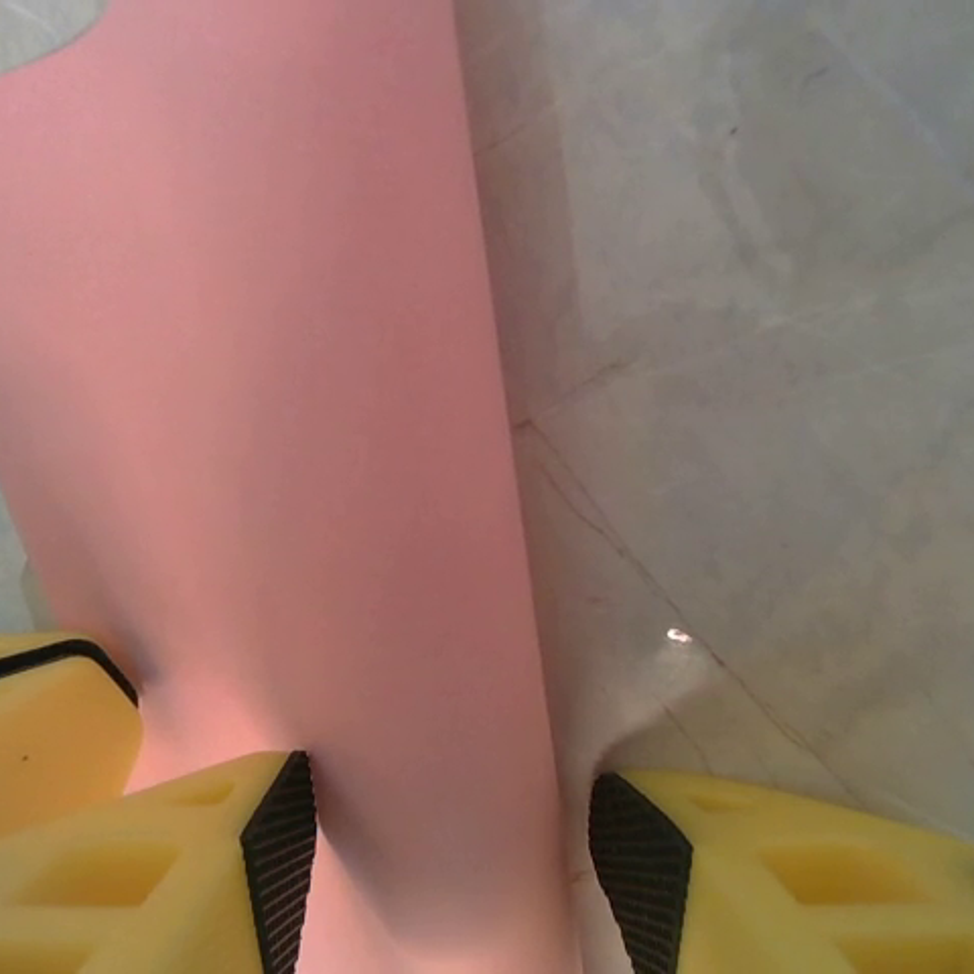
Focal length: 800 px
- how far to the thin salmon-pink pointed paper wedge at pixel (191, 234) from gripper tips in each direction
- left: 3.0 centimetres, up: 5.9 centimetres, forward: 2.0 centimetres
